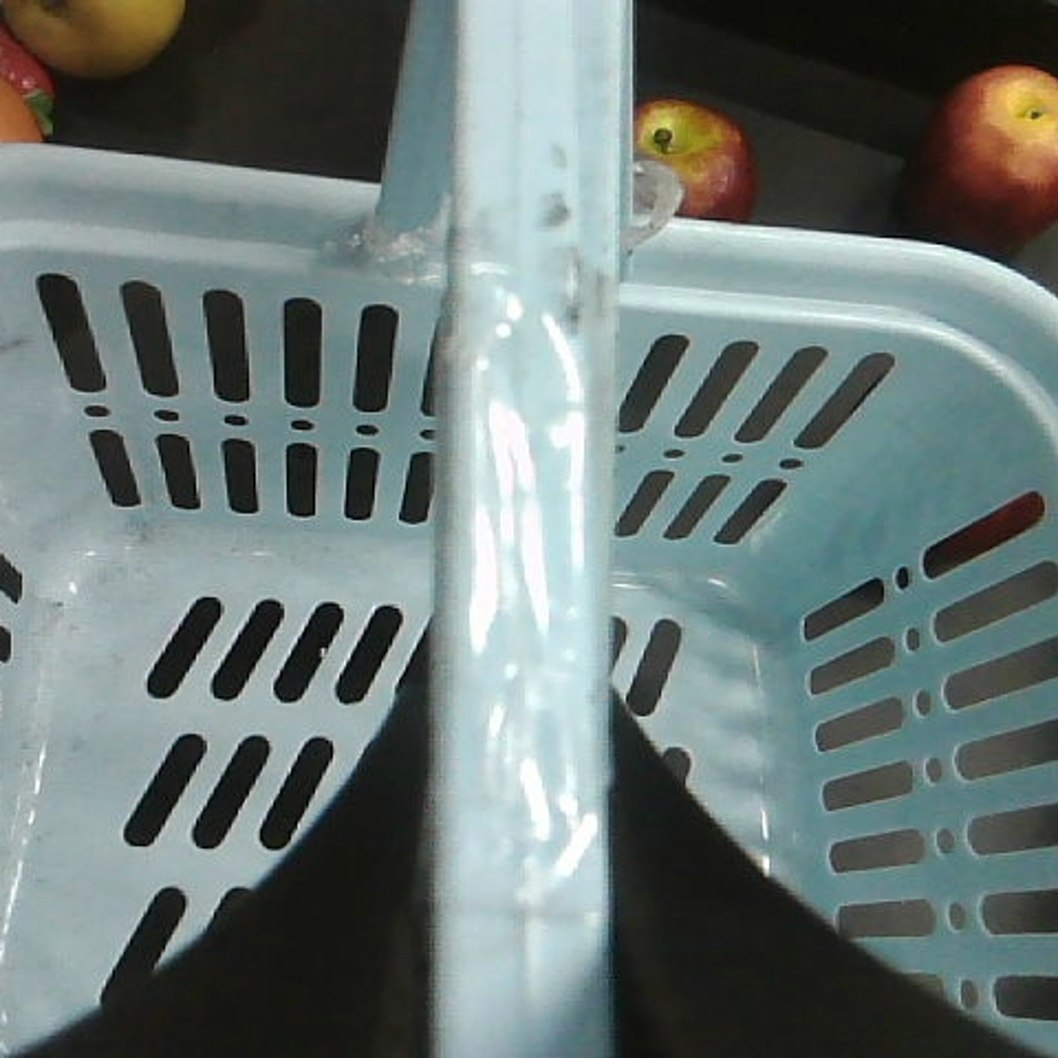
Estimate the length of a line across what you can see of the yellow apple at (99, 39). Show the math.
Physical size ≈ 6.5 cm
Edges: (20, 39), (168, 39)
Apparent size = 168 - 20 = 148 px
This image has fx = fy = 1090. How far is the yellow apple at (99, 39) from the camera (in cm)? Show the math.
Depth = focal length * physical size / apparent size = 1090 * 6.5 / 148 = 47.9 cm
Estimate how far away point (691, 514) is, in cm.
32.7
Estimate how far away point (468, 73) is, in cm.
9.8
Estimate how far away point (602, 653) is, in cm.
8.4
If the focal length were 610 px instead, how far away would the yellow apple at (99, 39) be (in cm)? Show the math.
Depth = focal length * physical size / apparent size = 610 * 6.5 / 148 = 26.8 cm
